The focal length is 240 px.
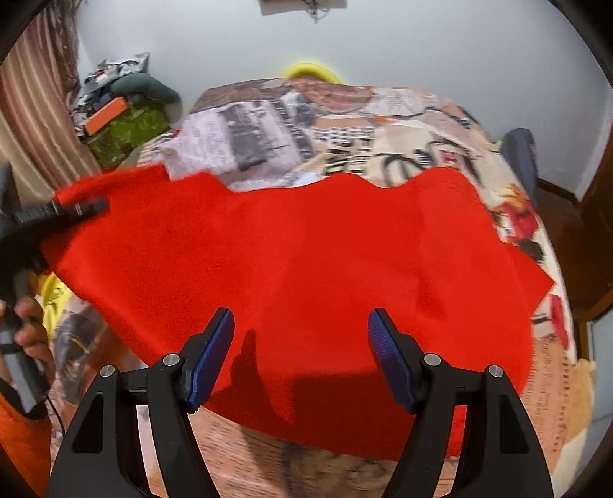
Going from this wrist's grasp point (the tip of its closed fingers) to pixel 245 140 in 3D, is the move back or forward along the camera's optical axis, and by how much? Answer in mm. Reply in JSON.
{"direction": "forward", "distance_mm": 249}

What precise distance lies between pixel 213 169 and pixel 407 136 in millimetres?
329

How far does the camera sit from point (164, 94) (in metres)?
1.024

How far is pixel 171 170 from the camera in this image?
15.03 inches

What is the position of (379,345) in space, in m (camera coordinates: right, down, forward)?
(0.035, 0.040, 0.095)

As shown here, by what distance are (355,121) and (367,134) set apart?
0.265 feet

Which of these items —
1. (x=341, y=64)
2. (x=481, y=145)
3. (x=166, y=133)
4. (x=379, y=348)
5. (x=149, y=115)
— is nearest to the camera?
(x=379, y=348)

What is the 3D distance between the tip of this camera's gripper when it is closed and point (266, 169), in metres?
0.318

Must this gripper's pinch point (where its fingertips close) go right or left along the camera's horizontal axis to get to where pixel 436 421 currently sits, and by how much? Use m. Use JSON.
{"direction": "right", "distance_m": 0.036}

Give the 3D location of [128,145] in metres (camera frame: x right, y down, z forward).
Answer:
(-0.813, -0.518, 0.815)

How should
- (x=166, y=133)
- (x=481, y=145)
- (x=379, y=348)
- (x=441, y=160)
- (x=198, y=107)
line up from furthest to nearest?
(x=166, y=133)
(x=198, y=107)
(x=481, y=145)
(x=441, y=160)
(x=379, y=348)

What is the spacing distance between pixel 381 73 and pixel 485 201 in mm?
981

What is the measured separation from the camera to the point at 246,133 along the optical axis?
0.382m

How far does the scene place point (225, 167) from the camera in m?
0.370

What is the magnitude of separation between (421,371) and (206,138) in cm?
45.5

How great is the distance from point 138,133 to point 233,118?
3.789ft

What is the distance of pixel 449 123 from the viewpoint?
0.337 meters

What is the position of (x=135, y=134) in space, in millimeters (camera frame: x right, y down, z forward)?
(-973, -713, 1017)

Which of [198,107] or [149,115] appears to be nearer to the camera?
[198,107]

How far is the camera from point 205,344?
0.268 ft

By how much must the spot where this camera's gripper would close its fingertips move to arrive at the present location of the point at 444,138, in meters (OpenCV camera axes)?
(0.241, -0.229, 0.175)

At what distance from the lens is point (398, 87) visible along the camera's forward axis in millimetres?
422

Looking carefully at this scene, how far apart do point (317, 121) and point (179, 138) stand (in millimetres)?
276

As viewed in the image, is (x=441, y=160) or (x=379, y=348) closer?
(x=379, y=348)

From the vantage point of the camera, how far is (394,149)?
1.047 ft

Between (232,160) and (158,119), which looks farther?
(158,119)

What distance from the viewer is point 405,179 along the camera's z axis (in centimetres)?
29.1
